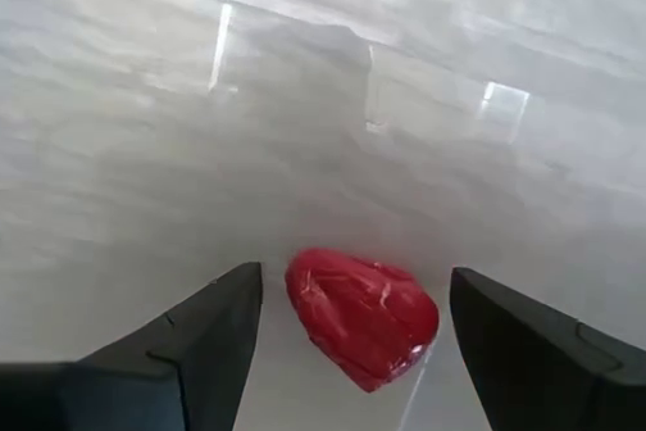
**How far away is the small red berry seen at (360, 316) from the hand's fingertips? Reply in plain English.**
1.4 centimeters, roughly.

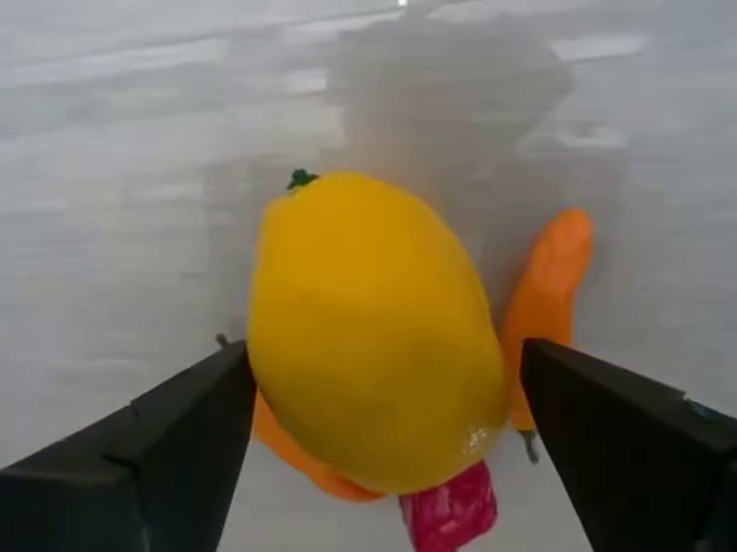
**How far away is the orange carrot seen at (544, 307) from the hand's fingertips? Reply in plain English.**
4.0 centimeters, roughly.

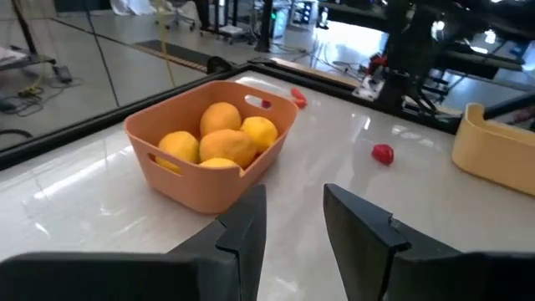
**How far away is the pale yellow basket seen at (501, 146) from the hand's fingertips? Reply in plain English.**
42.8 centimeters, roughly.

